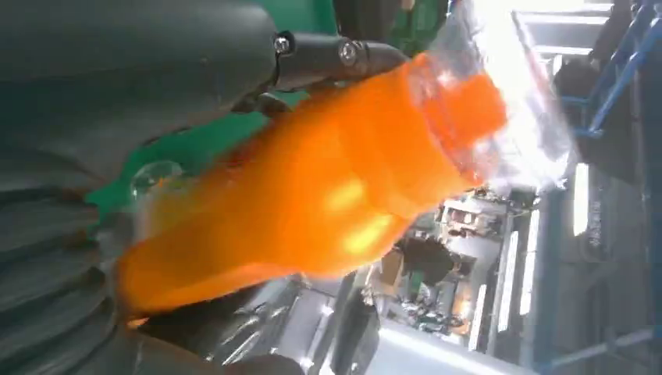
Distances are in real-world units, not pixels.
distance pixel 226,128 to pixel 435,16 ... 3.1 meters
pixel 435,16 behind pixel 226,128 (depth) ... 2.5 meters
